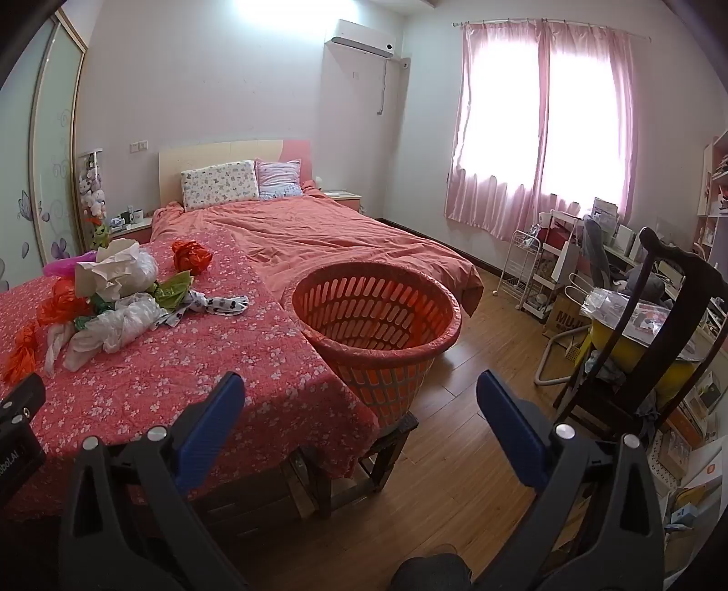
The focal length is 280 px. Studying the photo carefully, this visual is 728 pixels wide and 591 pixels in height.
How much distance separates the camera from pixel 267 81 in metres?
1.976

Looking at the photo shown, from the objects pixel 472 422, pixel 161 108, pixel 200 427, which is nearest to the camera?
pixel 200 427

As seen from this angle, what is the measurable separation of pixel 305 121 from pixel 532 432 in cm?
306.4

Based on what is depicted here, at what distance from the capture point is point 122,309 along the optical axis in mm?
255

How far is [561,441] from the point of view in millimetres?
57

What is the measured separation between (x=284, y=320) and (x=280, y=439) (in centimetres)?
14.8

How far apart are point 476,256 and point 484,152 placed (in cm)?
105.3

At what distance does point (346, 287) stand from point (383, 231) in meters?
1.158

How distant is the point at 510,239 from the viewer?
2192mm

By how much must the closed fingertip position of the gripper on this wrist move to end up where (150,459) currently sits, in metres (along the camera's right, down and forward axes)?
(-0.058, 0.007, -0.080)

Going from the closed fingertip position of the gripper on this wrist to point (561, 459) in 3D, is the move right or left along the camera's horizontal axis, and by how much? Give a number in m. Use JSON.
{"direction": "right", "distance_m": 0.052}

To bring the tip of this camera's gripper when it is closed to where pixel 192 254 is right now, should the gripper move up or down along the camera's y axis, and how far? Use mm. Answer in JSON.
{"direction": "up", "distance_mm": 110}

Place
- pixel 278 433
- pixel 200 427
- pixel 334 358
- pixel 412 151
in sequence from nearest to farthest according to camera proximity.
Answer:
pixel 200 427 → pixel 278 433 → pixel 334 358 → pixel 412 151

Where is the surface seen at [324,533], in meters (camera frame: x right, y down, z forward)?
(-0.119, 0.738, 0.635)

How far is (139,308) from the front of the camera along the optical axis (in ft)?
0.886

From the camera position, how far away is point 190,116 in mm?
1737

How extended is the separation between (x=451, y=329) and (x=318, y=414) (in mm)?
214

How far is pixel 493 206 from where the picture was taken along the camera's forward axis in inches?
89.99

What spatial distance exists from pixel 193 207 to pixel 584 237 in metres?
2.623

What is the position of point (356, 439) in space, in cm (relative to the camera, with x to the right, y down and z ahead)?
(-0.8, 17.4, 31.1)

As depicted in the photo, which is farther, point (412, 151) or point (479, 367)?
point (412, 151)

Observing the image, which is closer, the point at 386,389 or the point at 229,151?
the point at 386,389

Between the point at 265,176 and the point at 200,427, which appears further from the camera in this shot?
the point at 265,176

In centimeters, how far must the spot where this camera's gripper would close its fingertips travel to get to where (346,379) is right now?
23.6

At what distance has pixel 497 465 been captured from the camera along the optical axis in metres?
0.855

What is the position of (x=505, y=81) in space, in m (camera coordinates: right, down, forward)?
(1.305, -1.977, 1.724)

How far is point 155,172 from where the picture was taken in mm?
1782
